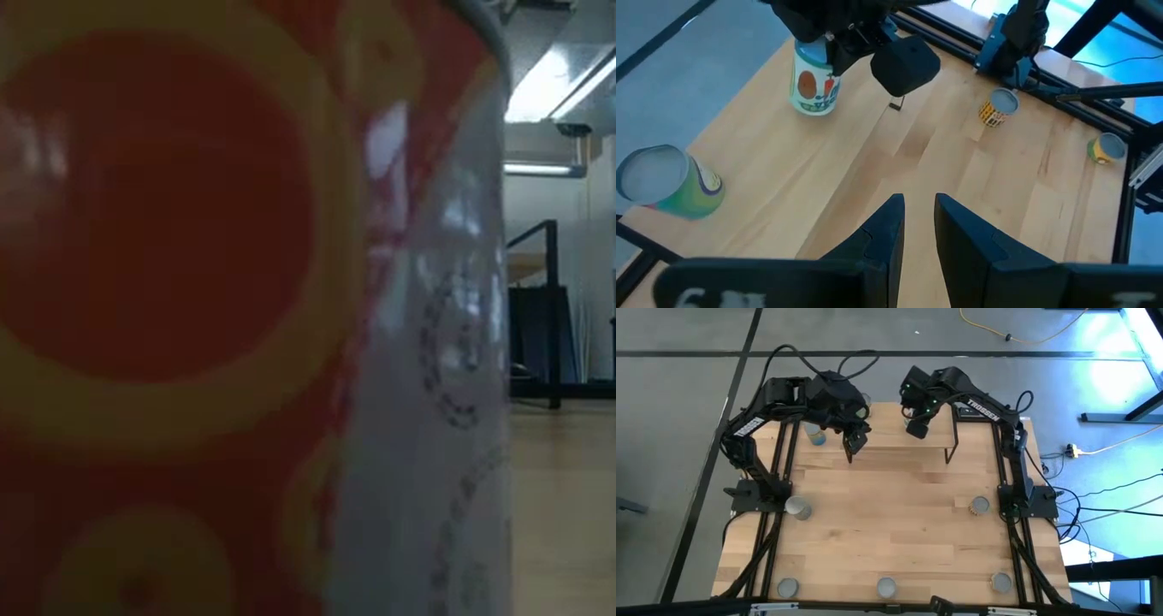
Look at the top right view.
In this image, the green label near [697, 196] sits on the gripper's left.
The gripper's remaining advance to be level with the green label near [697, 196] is 15.8 cm.
